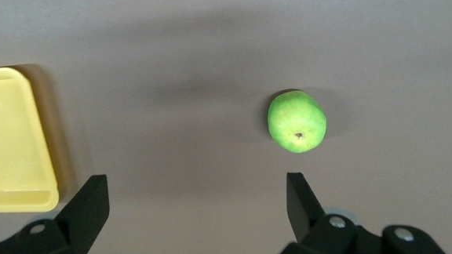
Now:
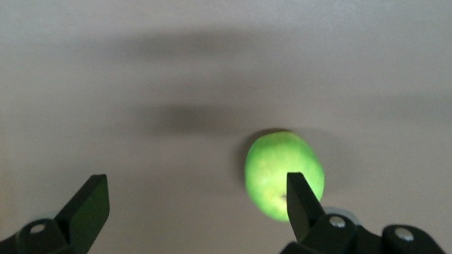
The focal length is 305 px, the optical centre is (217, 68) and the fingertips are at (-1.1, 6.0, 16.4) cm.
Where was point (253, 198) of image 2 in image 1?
[276, 137]
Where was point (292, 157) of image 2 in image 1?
[302, 106]
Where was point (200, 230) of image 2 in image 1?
[236, 169]
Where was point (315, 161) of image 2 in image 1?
[320, 110]
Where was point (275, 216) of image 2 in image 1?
[291, 149]
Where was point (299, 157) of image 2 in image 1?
[307, 106]
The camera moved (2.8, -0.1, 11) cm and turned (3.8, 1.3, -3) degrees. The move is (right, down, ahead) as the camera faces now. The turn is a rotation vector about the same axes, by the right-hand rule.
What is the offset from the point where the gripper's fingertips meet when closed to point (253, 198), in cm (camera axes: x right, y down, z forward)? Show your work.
Match in image 1: (276, 137)
Lens distortion: small
Without the rotation = (276, 137) rotated by (-3.8, -1.3, 3) degrees = (266, 161)
Shift in y = 161 - 198 = -37 px
Pixels from centre = 161 - 68 = 93 px
Depth = (focal length * move down - pixels from centre * move ahead) / shift = (305 * (-0.1) - 93 * 11) / (-37) = (-30.5 - 1023) / (-37) = -1053.5 / (-37) = 28.5 cm
Right of the camera = (x - centre x) * depth / focal length = (253 - 217) * 28.5 / 305 = 3.4 cm
Down from the camera = (y - centre y) * depth / focal length = (198 - 68) * 28.5 / 305 = 12.1 cm
Offset = (right, down, depth) - fingertips = (3.4, 12.1, 28.5) - (-1.1, 6.0, 16.4) = (4.5, 6.1, 12.1) cm
Is that point where the fingertips would close? no
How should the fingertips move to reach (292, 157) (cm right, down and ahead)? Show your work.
Match in image 1: (302, 106)
Lens distortion: small
Without the rotation = (302, 106) rotated by (-3.8, -1.3, 3) degrees = (293, 131)
Shift in y = 131 - 157 = -26 px
Pixels from centre = 131 - 68 = 63 px
Depth = (focal length * move down - pixels from centre * move ahead) / shift = (305 * (-0.1) - 63 * 11) / (-26) = (-30.5 - 693) / (-26) = -723.5 / (-26) = 27.8 cm
Right of the camera = (x - centre x) * depth / focal length = (292 - 217) * 27.8 / 305 = 6.8 cm
Down from the camera = (y - centre y) * depth / focal length = (157 - 68) * 27.8 / 305 = 8.1 cm
Offset = (right, down, depth) - fingertips = (6.8, 8.1, 27.8) - (-1.1, 6.0, 16.4) = (7.9, 2.1, 11.4) cm
Is that point where the fingertips would close? no
